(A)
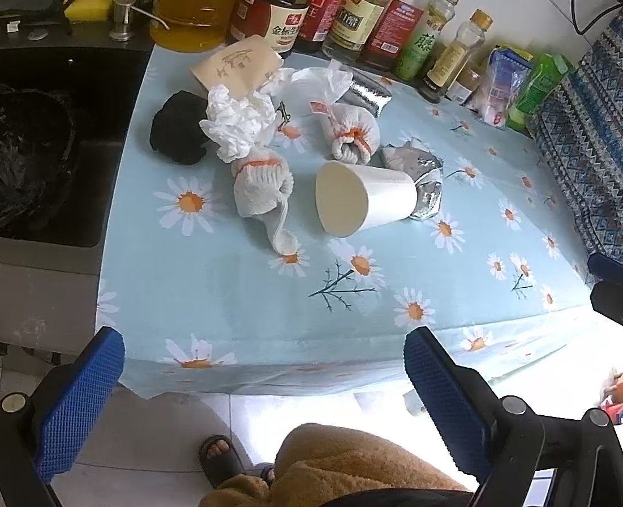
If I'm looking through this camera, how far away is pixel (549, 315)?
About 449 mm
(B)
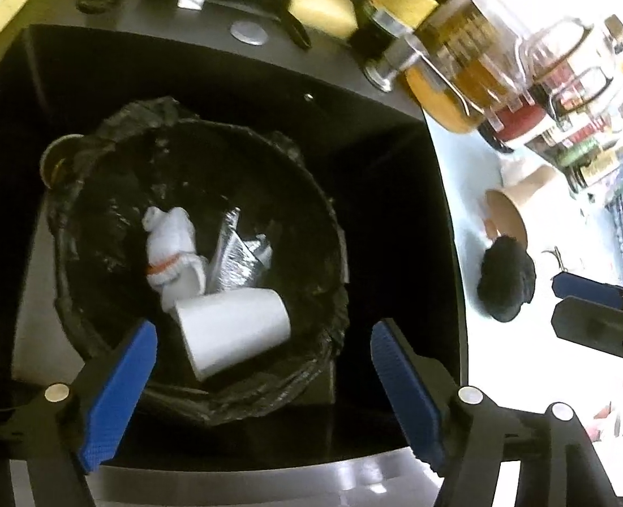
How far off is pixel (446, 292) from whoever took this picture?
About 292 mm
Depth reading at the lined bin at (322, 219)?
About 315 mm
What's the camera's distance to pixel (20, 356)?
About 251 mm
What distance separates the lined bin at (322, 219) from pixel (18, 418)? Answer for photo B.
About 282 mm
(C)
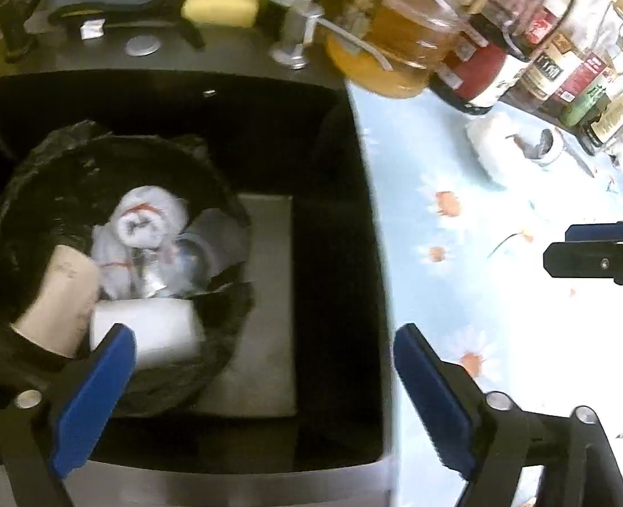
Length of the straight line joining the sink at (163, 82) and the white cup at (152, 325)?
About 213 mm
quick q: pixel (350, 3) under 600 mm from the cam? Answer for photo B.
Yep
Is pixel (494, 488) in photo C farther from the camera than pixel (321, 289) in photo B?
Nope
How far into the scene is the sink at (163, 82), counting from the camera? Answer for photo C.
About 262 mm
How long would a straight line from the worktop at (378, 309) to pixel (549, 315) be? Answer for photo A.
About 334 mm
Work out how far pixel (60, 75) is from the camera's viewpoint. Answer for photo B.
About 227 mm
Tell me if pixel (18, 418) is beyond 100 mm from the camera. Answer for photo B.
Nope
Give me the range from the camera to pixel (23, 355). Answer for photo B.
About 253 mm
